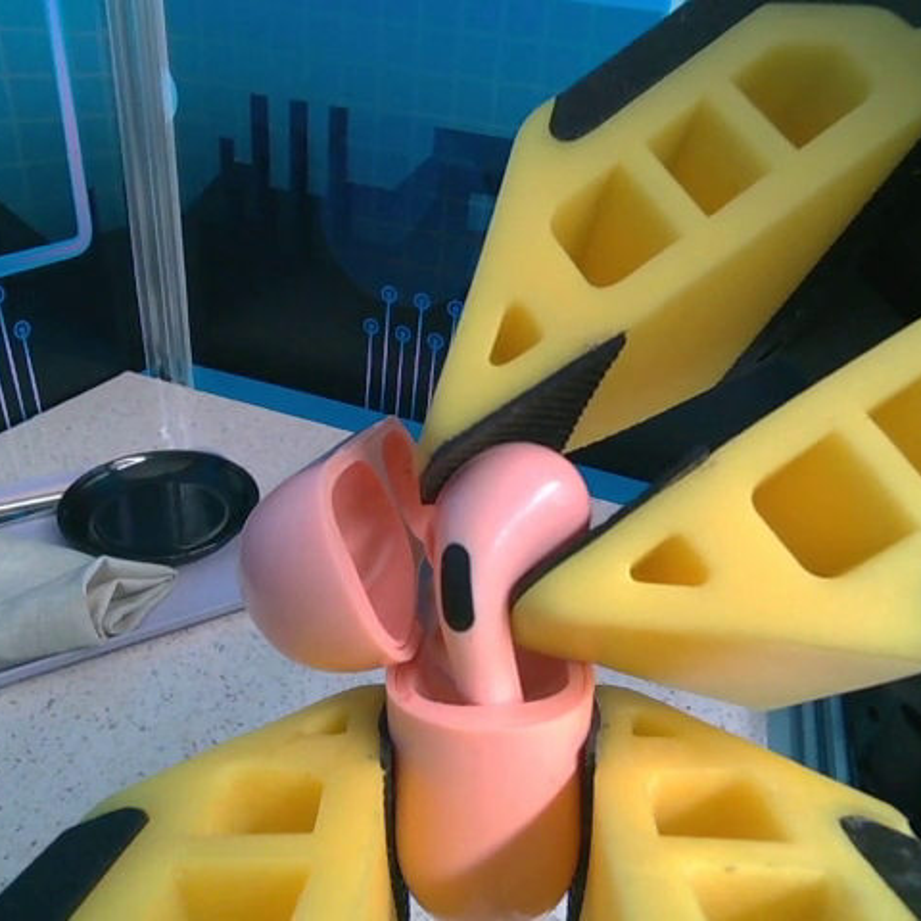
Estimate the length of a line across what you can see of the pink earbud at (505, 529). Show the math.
Actual size ≈ 2.3 cm
Edges: (453, 671), (537, 445)
Size in the image = sqrt((537 - 453)^2 + (671 - 445)^2) = 241 px
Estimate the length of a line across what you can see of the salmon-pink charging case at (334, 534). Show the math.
Actual size ≈ 2.1 cm
Edges: (334, 449), (334, 670)
Size in the image = 670 - 449 = 221 px
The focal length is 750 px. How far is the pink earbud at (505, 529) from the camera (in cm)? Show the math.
Distance = focal length * actual size / size in the image = 750 * 2.3 / 241 = 7.2 cm
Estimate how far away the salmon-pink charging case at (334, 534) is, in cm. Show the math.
Distance = focal length * actual size / size in the image = 750 * 2.1 / 221 = 7.1 cm
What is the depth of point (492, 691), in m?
0.07
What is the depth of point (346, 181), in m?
0.73
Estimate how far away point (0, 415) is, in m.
0.70
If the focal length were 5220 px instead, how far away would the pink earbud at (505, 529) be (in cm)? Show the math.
Distance = focal length * actual size / size in the image = 5220 * 2.3 / 241 = 49.8 cm
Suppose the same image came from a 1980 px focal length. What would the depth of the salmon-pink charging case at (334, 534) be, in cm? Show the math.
Distance = focal length * actual size / size in the image = 1980 * 2.1 / 221 = 18.8 cm
